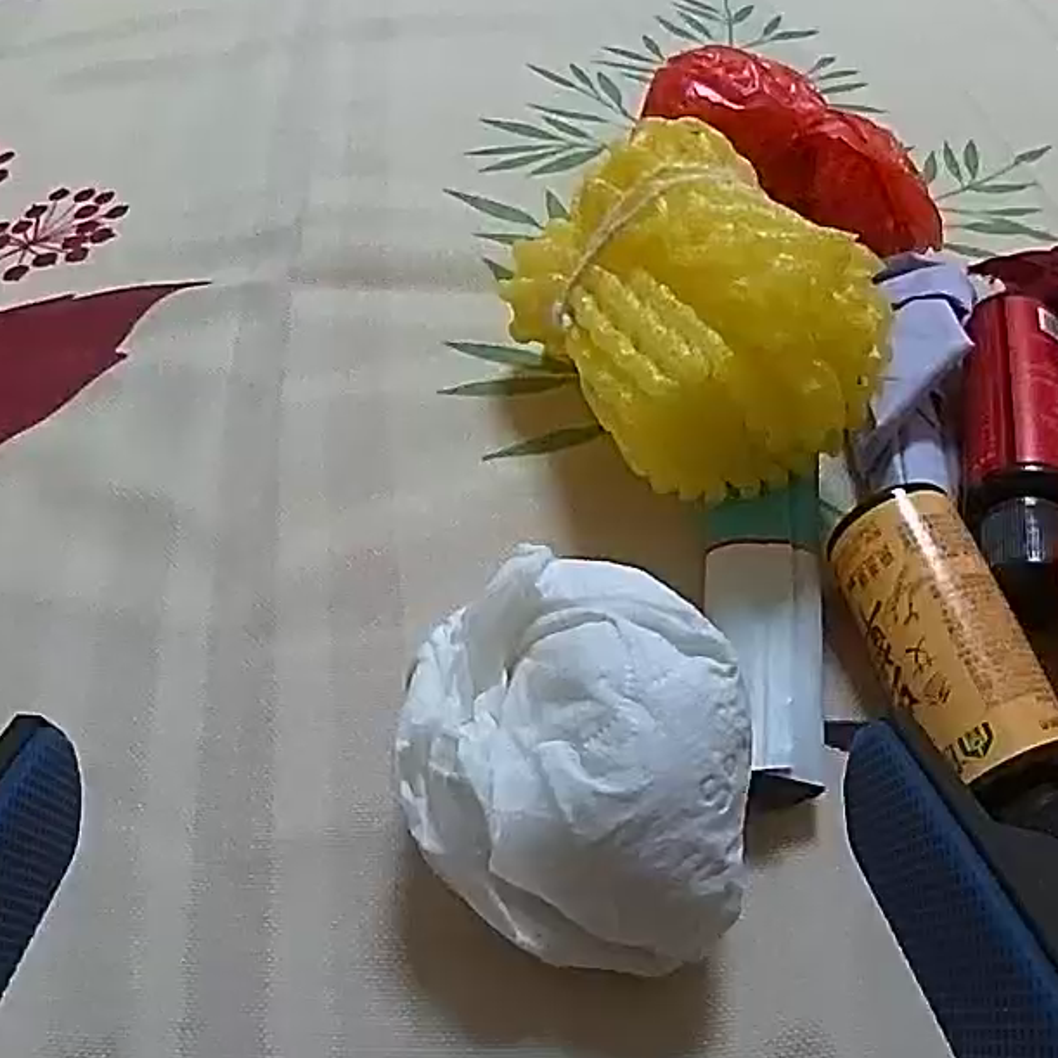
**Which object has less sideways clearance from the picture's right border, the orange bottle at (949, 636) or the crumpled white tissue?**
The orange bottle

**If someone meant to list the crumpled white tissue and the orange bottle at (949, 636) from left to right but mistakenly went right to left, which would they name first, the orange bottle at (949, 636) or the crumpled white tissue?**
The orange bottle

